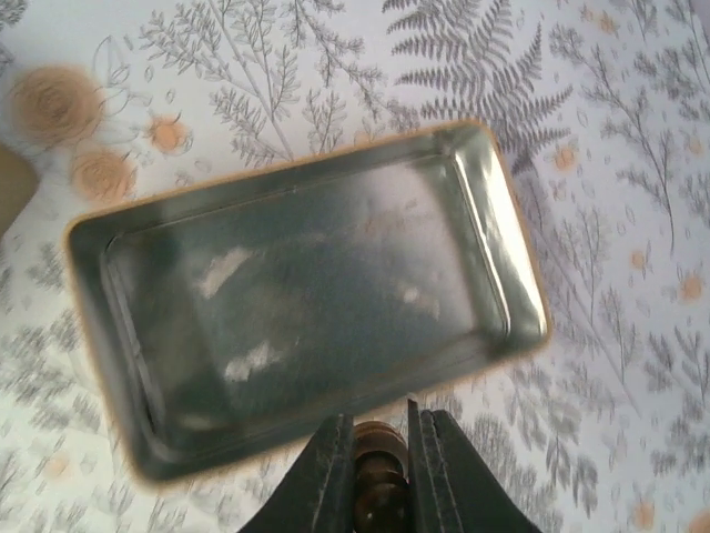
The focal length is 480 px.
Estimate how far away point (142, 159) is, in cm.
24.0
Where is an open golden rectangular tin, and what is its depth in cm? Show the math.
Location: (307, 300)
Endpoints: (93, 360), (523, 230)
Size in the image = sqrt((523 - 93)**2 + (360 - 230)**2) = 449 px
Physical size ~ 21.7 cm
Depth = focal length * physical size / size in the image = 480 * 21.7 / 449 = 23.2 cm
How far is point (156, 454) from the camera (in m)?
0.23
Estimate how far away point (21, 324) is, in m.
0.22
